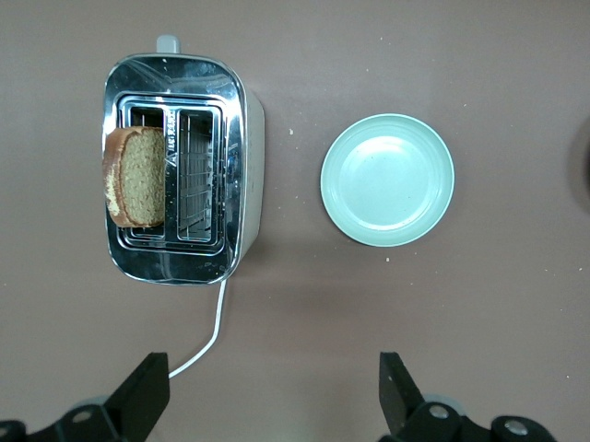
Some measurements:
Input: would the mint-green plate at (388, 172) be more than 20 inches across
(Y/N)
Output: N.
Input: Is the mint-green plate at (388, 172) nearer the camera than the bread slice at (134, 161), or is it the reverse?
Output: The bread slice.
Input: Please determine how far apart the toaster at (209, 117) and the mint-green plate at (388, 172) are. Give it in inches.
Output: 11.4 inches.
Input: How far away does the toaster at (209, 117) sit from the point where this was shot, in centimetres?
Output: 37.5 centimetres.
